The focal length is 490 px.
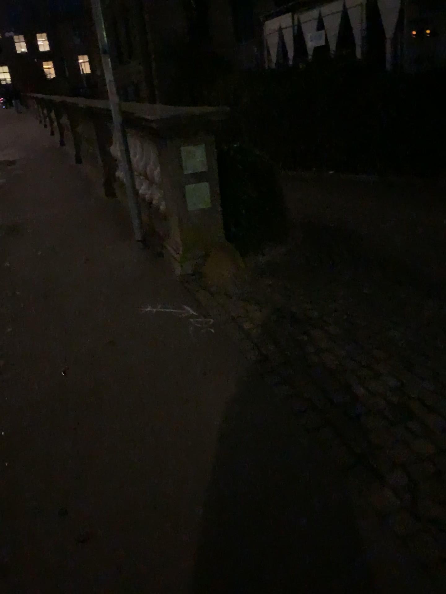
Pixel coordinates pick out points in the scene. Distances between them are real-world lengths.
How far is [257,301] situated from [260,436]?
126 centimetres

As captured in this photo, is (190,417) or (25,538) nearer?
(25,538)

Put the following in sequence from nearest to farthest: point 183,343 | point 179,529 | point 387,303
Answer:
point 179,529 < point 183,343 < point 387,303

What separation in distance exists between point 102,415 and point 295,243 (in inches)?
111

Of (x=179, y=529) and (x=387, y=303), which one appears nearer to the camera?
(x=179, y=529)

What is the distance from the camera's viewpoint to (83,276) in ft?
12.0

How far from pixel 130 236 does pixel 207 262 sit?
123cm

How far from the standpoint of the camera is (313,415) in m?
2.02

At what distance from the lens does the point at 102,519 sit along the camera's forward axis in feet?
5.34

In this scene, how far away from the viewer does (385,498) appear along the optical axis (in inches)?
63.2

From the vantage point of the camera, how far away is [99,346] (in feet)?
8.84

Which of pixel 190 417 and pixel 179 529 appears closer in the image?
pixel 179 529

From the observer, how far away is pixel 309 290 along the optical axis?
330cm

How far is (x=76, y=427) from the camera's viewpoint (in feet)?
6.84

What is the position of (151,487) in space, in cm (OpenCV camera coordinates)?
(-25, 69, 174)

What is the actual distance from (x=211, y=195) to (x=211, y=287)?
0.65 m

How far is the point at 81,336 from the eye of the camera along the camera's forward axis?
282 cm

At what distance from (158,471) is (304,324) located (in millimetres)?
1285

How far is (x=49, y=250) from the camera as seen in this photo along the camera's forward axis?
4355 mm

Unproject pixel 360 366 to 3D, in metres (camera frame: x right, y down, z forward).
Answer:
(0.66, 0.36, 2.35)

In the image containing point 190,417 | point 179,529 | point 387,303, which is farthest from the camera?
point 387,303

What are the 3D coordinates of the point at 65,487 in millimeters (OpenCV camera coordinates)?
(-567, 712, 1780)

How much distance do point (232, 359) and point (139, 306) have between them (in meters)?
0.89
